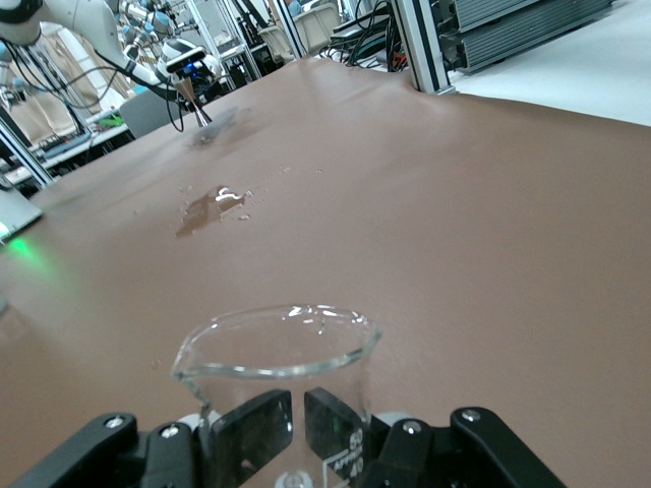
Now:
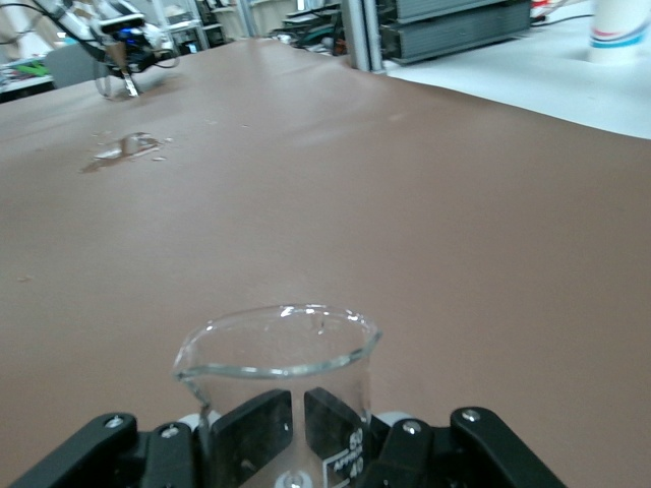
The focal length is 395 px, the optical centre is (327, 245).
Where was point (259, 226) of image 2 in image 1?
[361, 298]
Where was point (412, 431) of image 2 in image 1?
on the gripper
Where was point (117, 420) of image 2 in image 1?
on the gripper
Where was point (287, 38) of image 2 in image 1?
[337, 54]
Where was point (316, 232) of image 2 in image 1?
[422, 304]
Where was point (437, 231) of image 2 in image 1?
[556, 300]
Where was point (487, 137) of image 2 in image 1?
[589, 167]
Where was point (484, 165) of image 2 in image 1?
[593, 206]
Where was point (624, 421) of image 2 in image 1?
out of view
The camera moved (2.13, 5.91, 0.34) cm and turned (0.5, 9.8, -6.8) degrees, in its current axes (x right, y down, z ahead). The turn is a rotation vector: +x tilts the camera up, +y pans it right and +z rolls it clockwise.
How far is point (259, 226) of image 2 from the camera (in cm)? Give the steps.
In image 1: (361, 298)
Lens distortion: small
Without the rotation = (361, 298) rotated by (-0.5, -9.8, 6.8) degrees = (287, 301)
Parallax in y = 301 - 226 = 75 px
Pixels from centre = 301 - 245 = 56 px
Depth = (focal length * move down - pixels from centre * move ahead) / parallax = (395 * 5.91 - 56 * 0.34) / 75 = (2334.45 - 19.04) / 75 = 2315.41 / 75 = 30.9 cm
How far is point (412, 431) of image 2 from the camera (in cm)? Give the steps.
In image 1: it moves with the camera, so can't triangulate
Depth ≈ 10.8 cm
